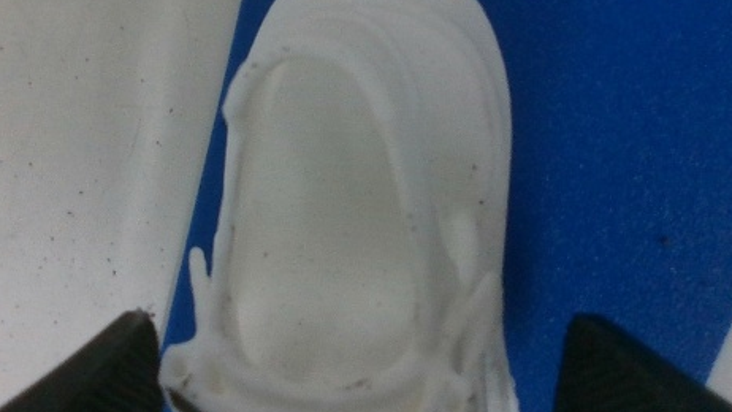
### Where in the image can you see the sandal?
(354, 219)

